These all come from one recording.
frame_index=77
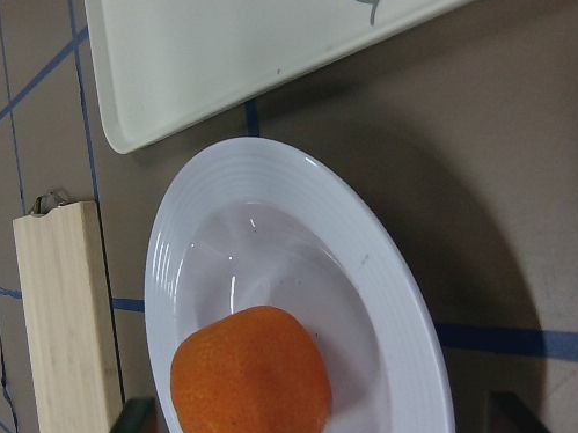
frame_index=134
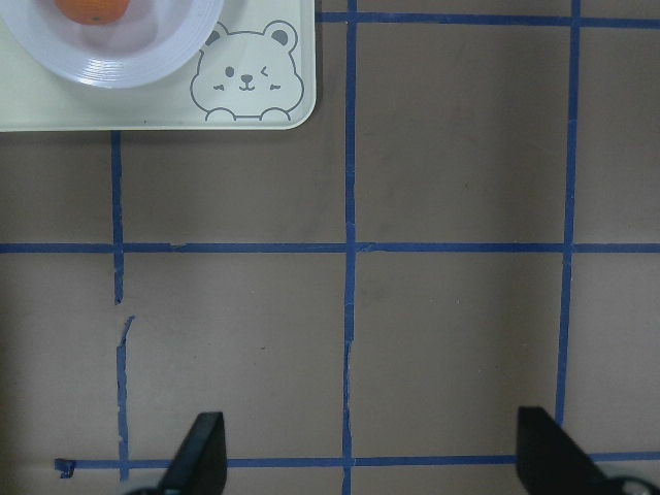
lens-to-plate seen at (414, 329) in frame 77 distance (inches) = 7.3
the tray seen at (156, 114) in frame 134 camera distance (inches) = 19.5
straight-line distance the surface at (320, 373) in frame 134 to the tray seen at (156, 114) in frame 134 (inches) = 12.8
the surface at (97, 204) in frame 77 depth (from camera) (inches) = 19.0
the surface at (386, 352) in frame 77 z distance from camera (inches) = 7.9
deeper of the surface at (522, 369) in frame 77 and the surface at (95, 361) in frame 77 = surface at (95, 361) in frame 77
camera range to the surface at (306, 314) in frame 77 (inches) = 10.8
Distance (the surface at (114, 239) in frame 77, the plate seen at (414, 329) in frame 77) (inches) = 13.3
